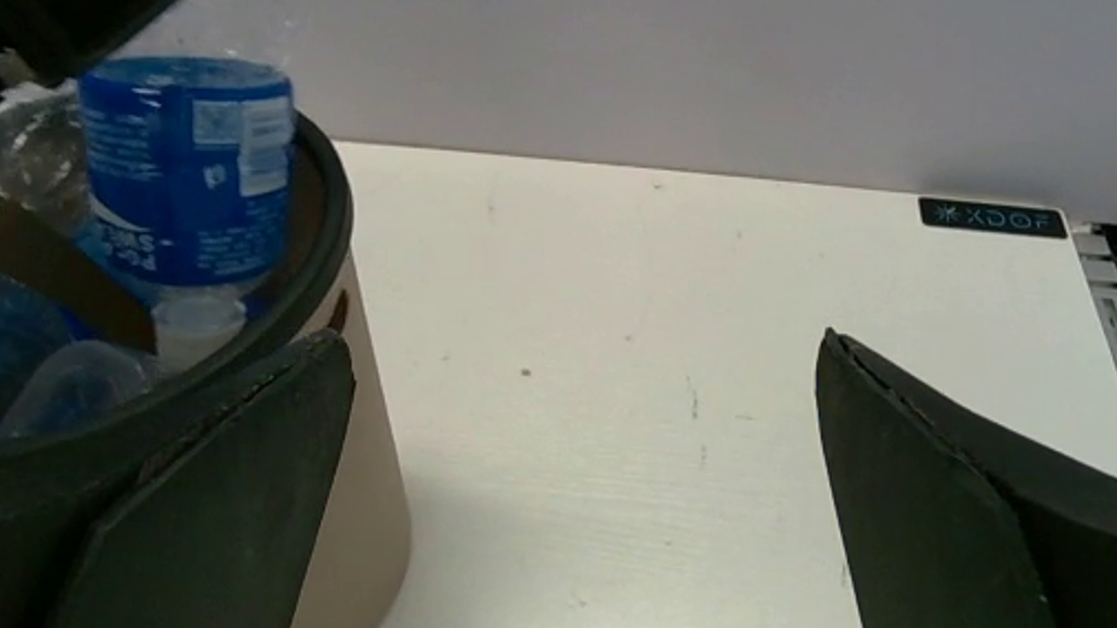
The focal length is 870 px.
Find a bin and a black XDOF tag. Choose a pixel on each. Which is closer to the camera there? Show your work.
Bin: at (341, 531), depth ≈ 39.8 cm
Black XDOF tag: at (992, 217), depth ≈ 67.8 cm
Comparison: 39.8 < 67.8
Closer: bin
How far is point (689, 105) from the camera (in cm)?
66.8
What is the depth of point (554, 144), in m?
0.712
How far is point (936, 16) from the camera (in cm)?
59.2
